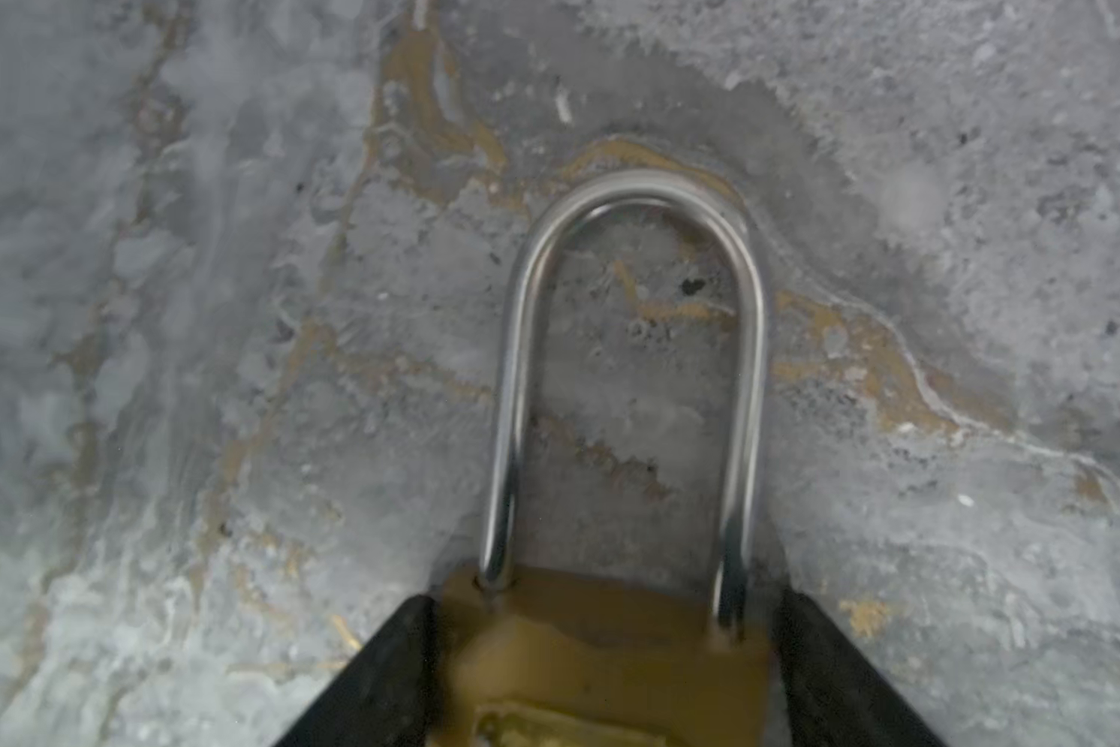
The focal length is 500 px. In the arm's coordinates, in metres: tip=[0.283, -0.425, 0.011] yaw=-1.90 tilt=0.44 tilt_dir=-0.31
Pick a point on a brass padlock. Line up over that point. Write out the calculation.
Brass padlock: at (588, 697)
Spot straight below the gripper: (606, 630)
Gap right in the image ≈ -0.003 m
Gap up in the image ≈ -0.004 m
Image right, in the arm's axes = (cos(yaw), sin(yaw)) = (cos(-1.90), sin(-1.90)) = (-0.323, -0.946)
Image up, in the arm's axes = (-sin(yaw), cos(yaw)) = (0.946, -0.323)
Move = gap right × image right + gap up × image up = -0.003 × (-0.323, -0.946) + (-0.004) × (0.946, -0.323) = (-0.003, 0.004) m
Target = tip + move = (0.283, -0.425) + (-0.003, 0.004) = (0.280, -0.421) m
Length of the move = √((-0.003)² + 0.004²) = 0.005 m
Lined up already (within 0.02 m)? 0.005 < 0.02, so yes
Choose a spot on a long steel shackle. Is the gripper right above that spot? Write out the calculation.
Long steel shackle: at (635, 190)
Spot straight below the gripper: (606, 630)
Gap right in the image ≈ 0.005 m
Gap up in the image ≈ 0.077 m
Image right, in the arm's axes = (cos(yaw), sin(yaw)) = (cos(-1.90), sin(-1.90)) = (-0.323, -0.946)
Image up, in the arm's axes = (-sin(yaw), cos(yaw)) = (0.946, -0.323)
Move = gap right × image right + gap up × image up = 0.005 × (-0.323, -0.946) + 0.077 × (0.946, -0.323) = (0.071, -0.030) m
Target = tip + move = (0.283, -0.425) + (0.071, -0.030) = (0.354, -0.455) m
Length of the move = √(0.071² + (-0.030)²) = 0.077 m
Lined up (within 0.02 m)? 0.077 ≥ 0.02, so no
